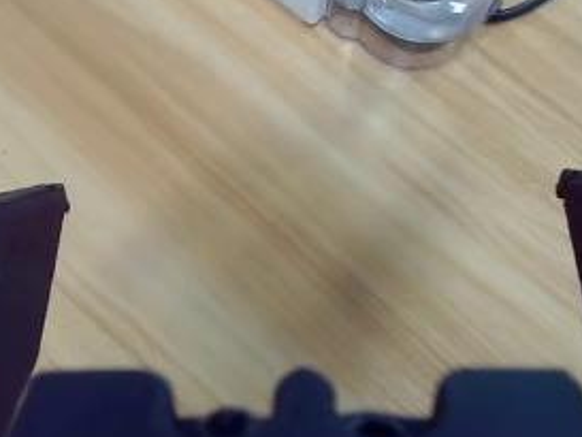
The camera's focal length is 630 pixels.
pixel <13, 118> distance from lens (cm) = 31.3
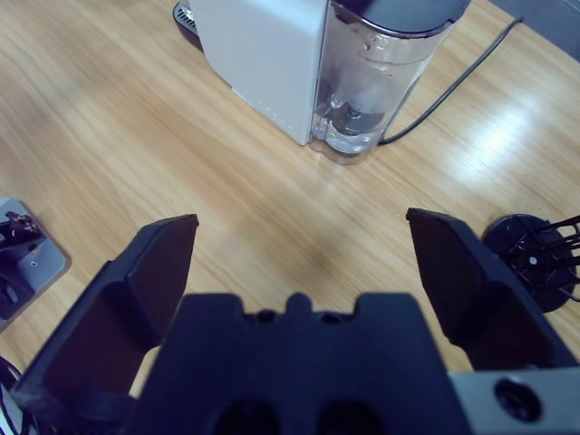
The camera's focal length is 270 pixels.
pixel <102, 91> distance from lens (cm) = 34.0
